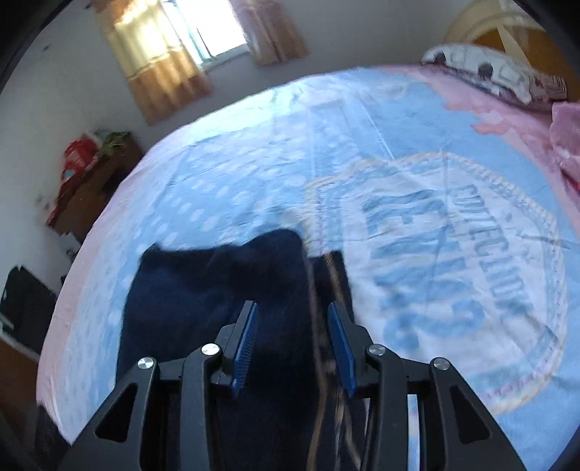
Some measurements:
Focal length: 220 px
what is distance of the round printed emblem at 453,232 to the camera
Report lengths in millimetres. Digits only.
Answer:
181
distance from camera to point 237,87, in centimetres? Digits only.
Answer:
144.5
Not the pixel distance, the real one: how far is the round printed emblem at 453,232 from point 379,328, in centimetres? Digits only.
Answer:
12.4
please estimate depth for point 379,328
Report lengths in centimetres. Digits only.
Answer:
16.3
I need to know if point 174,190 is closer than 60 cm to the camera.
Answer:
yep
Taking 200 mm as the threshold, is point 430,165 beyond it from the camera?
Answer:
yep
